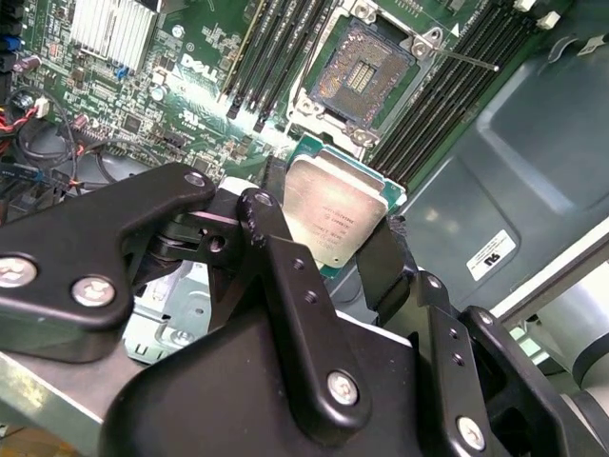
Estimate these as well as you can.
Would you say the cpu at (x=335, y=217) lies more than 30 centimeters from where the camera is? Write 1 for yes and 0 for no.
0

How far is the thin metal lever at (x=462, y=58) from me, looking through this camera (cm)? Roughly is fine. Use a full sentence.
The estimated depth of the thin metal lever at (x=462, y=58) from the camera is 25 centimeters.

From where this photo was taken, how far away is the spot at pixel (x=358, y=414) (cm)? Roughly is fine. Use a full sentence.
The range from the camera to the spot at pixel (x=358, y=414) is 6 centimeters.

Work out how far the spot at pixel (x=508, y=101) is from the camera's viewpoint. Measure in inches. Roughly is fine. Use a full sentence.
The distance from the camera to the spot at pixel (x=508, y=101) is 10 inches.

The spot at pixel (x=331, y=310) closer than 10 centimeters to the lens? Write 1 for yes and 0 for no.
1

